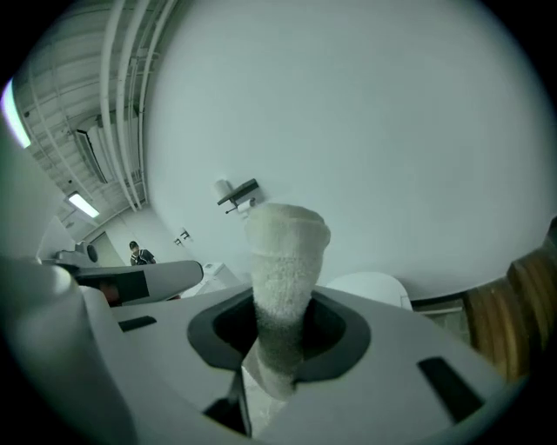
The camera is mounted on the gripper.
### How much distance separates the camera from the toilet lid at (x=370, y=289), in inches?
Approximately 16 in.

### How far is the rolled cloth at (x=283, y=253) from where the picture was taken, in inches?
It's roughly 3 in from the lens.

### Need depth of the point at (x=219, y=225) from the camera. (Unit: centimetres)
Close to 111 cm.

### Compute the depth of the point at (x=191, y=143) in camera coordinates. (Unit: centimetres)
Approximately 75 cm.

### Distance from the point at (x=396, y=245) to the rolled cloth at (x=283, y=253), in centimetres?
Somewhere around 61 cm.

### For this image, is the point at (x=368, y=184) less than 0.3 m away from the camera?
No

